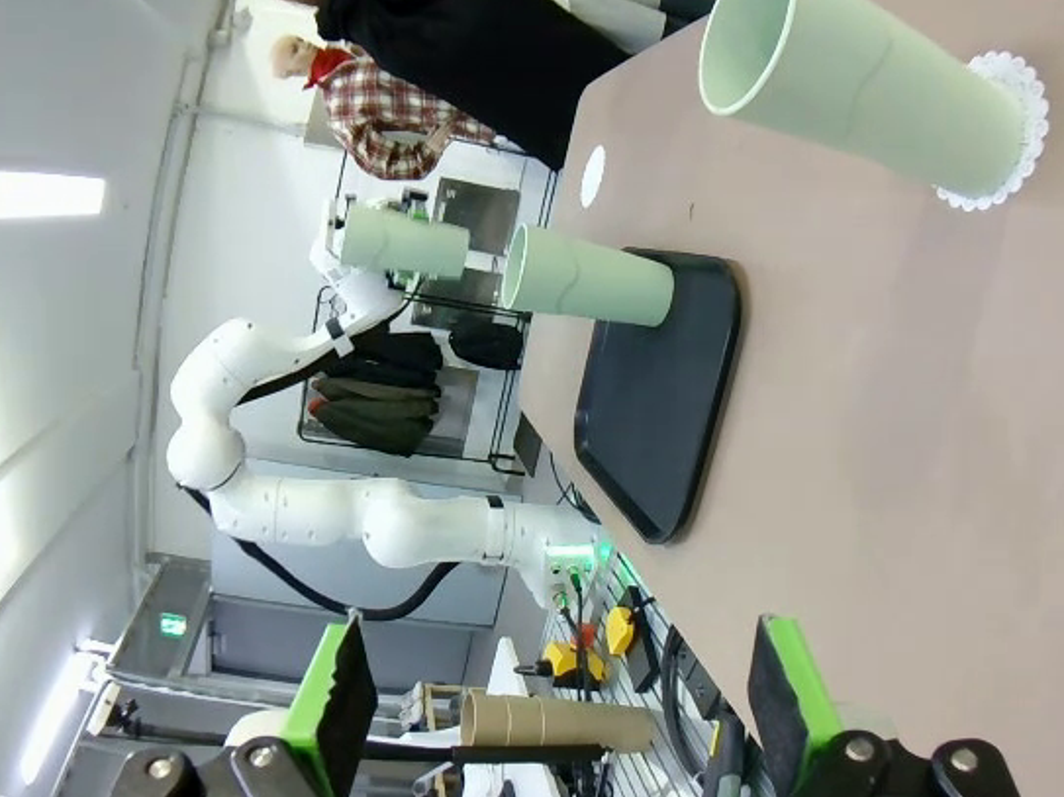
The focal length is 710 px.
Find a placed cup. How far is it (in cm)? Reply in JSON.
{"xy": [559, 275], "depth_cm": 64.9}
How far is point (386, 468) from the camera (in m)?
4.583
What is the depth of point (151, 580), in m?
4.523
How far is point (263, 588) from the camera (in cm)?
439.6
